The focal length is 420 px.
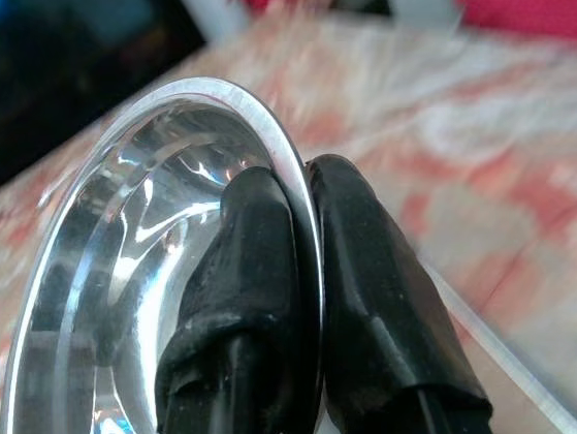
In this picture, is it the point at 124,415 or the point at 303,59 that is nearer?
the point at 124,415

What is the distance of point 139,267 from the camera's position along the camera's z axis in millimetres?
175

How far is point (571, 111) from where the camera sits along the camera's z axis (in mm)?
270

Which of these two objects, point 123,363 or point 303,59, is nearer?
point 123,363

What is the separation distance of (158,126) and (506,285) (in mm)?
175

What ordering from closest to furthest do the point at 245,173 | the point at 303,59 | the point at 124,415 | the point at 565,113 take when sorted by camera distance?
the point at 245,173
the point at 124,415
the point at 565,113
the point at 303,59

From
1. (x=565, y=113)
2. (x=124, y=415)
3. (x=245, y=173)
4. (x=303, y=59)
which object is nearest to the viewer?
(x=245, y=173)

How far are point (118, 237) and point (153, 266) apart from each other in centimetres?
2.2

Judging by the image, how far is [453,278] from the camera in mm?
221

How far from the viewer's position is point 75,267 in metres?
0.179

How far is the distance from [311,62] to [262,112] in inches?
18.88

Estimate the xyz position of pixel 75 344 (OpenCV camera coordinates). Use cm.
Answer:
(-8.9, 5.3, 17.2)

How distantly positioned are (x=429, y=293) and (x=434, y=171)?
0.789 ft

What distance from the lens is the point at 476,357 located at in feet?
0.617

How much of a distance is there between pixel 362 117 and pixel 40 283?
290 mm

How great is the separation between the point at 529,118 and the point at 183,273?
9.83 inches

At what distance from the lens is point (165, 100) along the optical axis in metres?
0.139

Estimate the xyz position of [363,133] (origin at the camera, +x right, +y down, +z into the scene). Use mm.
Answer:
(64, -70, 357)

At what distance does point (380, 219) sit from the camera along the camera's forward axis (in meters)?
0.068

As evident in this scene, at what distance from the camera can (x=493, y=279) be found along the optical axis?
0.690 ft

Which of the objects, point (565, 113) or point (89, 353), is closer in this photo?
point (89, 353)

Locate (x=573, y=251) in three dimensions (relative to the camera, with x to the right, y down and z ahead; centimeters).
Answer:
(13.7, 1.7, 20.3)

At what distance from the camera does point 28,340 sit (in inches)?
6.54
